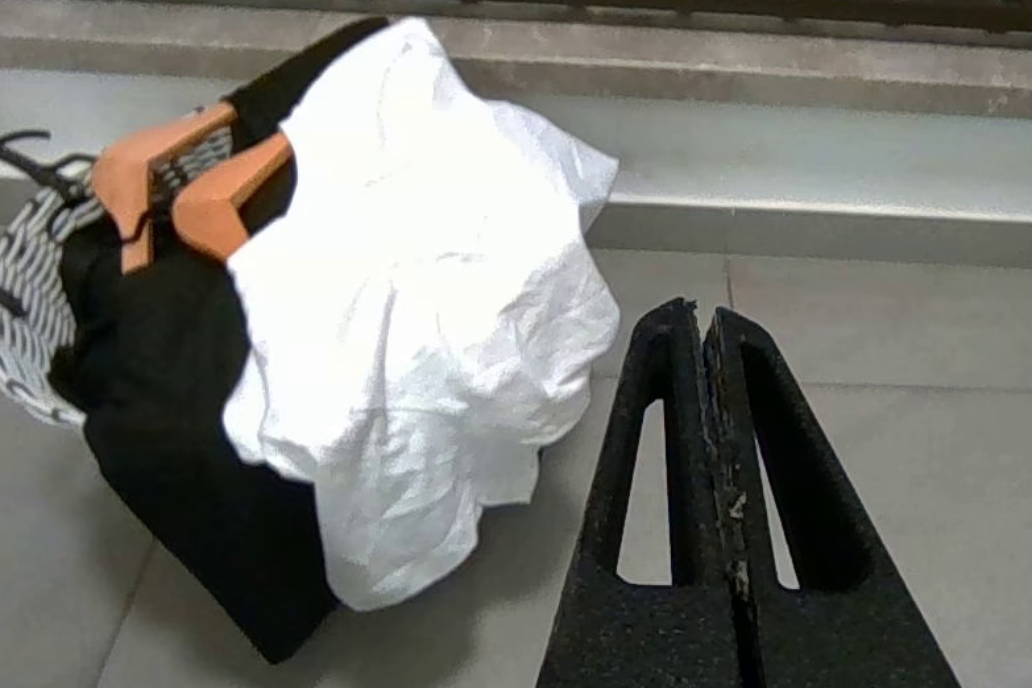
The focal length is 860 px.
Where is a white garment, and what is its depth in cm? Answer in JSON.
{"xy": [422, 289], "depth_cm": 53.6}
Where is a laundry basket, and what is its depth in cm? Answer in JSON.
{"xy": [24, 318], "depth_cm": 60.5}
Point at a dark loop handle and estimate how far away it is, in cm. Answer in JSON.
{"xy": [48, 177], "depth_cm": 65.6}
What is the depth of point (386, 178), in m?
0.58
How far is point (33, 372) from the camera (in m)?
0.57
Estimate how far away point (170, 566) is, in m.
0.80
